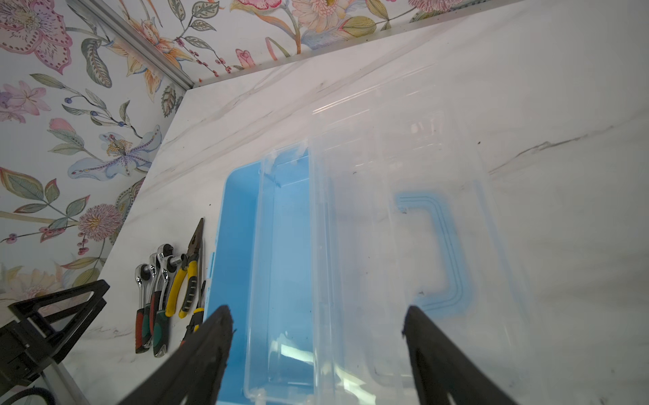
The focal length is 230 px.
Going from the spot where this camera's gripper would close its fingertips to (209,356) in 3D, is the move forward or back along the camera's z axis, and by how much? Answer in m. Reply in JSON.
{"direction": "back", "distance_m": 0.017}

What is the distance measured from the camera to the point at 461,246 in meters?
0.243

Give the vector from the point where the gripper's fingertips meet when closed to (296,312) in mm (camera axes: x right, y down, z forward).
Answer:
(-23, 96, 201)

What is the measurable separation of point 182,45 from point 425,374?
31.48 inches

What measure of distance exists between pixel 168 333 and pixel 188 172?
316 mm

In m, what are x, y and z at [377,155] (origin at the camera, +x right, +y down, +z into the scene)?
(0.089, -0.050, 0.329)

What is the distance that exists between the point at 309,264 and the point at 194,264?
228 mm

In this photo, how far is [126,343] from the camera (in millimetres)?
426

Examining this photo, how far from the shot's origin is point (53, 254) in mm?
534

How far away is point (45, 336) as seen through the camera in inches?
9.80

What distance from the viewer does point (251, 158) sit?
0.454 meters

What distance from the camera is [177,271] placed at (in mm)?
424

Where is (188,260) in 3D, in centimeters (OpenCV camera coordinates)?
(-23.2, 11.7, 41.4)

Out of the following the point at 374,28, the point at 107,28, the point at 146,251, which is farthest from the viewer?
the point at 107,28

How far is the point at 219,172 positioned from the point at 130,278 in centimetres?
29.2

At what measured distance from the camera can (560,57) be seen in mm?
265

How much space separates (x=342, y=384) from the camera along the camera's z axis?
24.6 centimetres

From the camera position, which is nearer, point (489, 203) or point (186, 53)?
point (489, 203)

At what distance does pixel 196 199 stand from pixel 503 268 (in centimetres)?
51.6

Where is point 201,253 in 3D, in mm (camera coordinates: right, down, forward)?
(-208, 106, 415)

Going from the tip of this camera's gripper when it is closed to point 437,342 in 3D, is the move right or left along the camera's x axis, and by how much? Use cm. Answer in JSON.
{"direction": "right", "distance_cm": 4.0}

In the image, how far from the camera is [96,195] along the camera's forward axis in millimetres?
592

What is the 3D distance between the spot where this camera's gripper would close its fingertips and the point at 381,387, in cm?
20.5

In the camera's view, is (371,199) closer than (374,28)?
Yes

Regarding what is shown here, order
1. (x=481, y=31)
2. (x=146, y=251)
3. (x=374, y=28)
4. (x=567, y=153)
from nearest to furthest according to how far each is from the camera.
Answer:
1. (x=567, y=153)
2. (x=481, y=31)
3. (x=374, y=28)
4. (x=146, y=251)

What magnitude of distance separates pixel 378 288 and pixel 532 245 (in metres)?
0.154

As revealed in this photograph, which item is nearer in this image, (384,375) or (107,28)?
(384,375)
